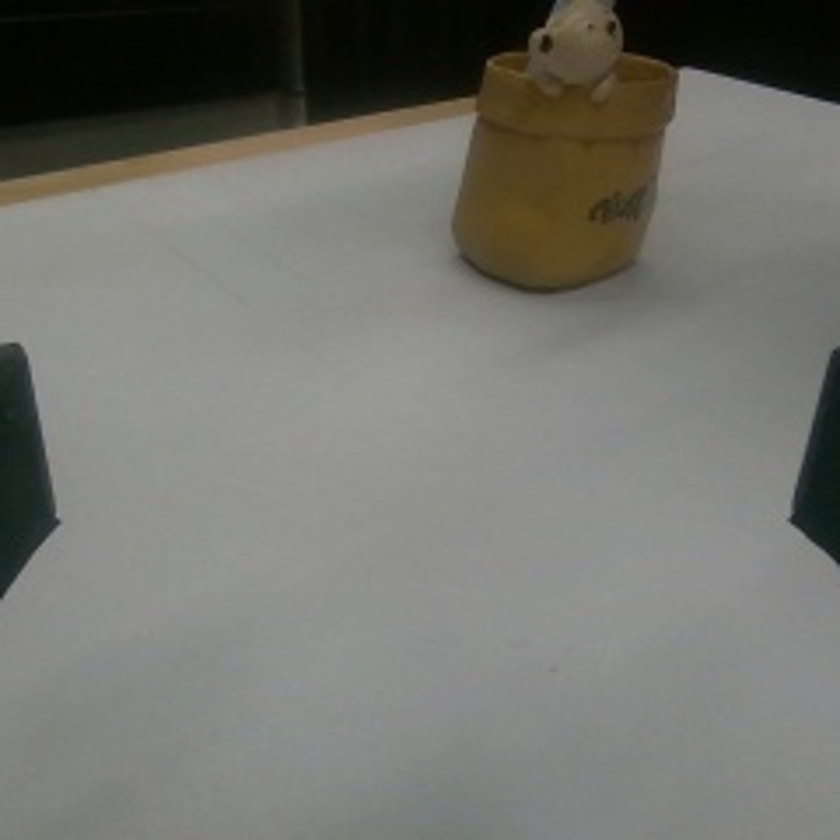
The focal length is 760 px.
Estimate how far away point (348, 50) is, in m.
1.756
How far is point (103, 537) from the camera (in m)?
0.188
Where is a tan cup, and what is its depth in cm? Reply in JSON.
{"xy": [558, 190], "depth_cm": 28.0}
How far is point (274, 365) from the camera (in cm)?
25.5
